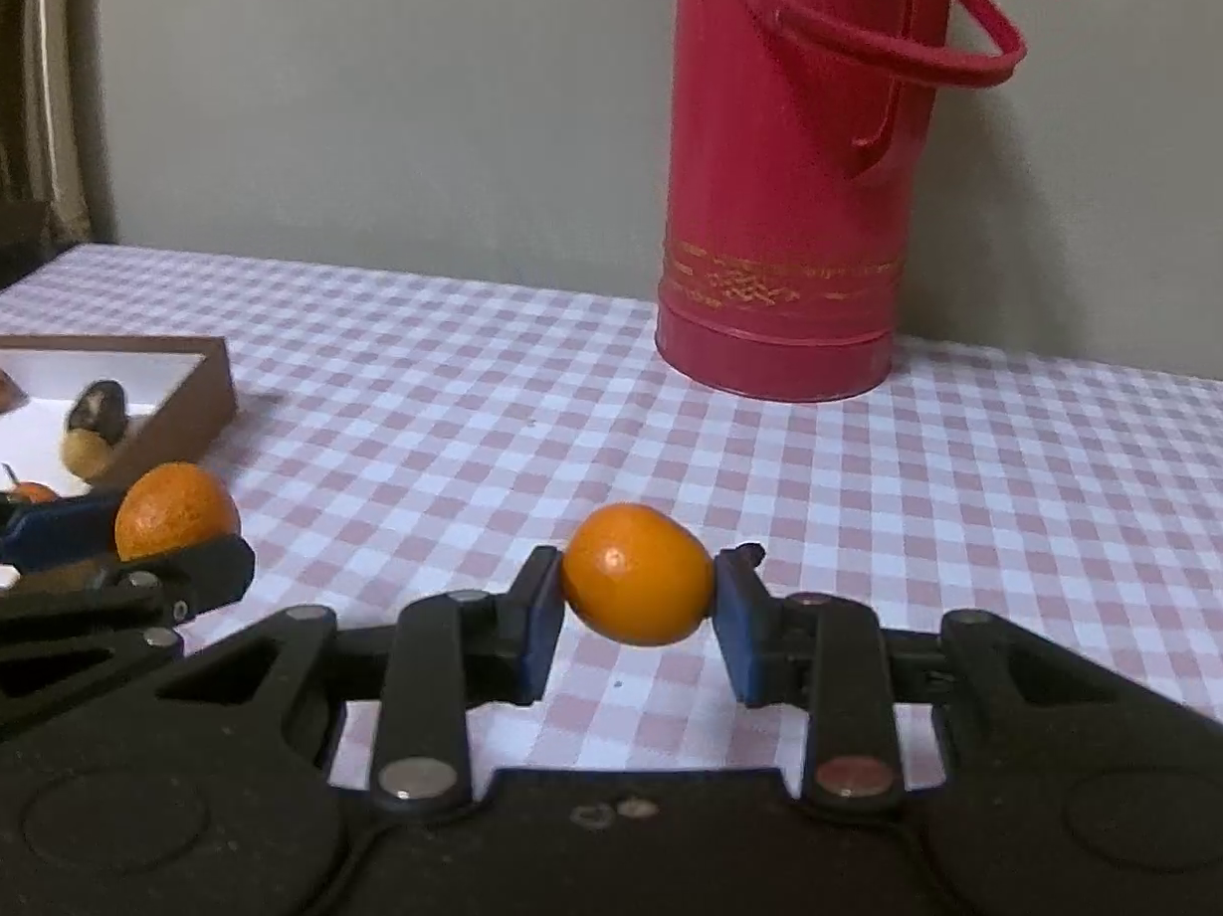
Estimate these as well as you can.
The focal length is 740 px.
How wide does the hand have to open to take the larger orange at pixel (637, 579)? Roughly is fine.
roughly 3 centimetres
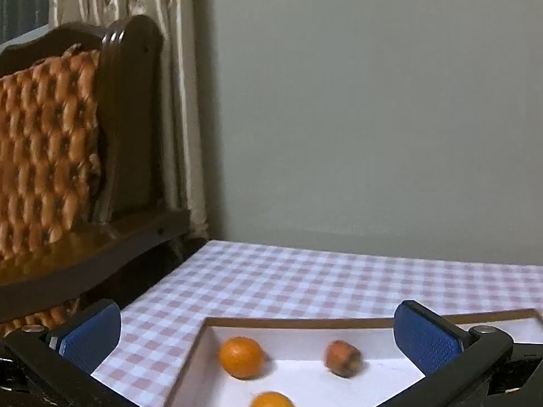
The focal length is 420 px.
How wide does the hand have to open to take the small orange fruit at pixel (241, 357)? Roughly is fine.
roughly 4 centimetres
